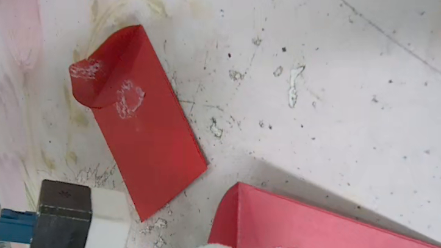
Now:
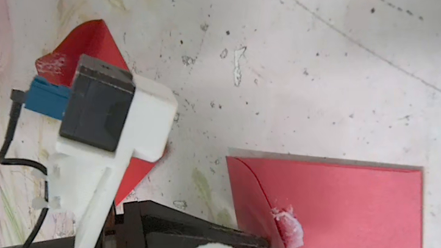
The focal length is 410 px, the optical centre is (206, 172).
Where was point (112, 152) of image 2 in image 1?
moved
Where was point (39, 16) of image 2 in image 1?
[72, 16]
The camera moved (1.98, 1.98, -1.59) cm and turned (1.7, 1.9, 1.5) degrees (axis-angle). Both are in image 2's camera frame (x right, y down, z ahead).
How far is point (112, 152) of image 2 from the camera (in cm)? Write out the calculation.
In image 1: it moved, so can't triangulate
Depth ≈ 17.7 cm
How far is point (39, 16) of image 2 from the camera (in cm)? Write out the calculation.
In image 1: (72, 16)
Lens distortion: small, but non-square pixels can throw off triangulation
Depth ≈ 37.8 cm
